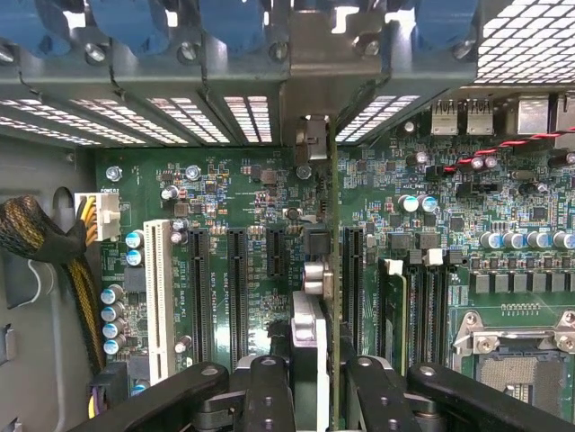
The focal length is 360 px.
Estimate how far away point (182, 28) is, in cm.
7.5
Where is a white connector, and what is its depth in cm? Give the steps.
Position in the image: (106, 213)
Edges: (97, 193), (97, 240)
Span in the image = 240 - 193 = 47 px
True span: about 2.3 cm
Distance from the camera = focal length * true span / span in the image = 360 * 2.3 / 47 = 17.6 cm
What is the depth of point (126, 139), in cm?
15.9
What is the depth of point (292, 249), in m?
0.19
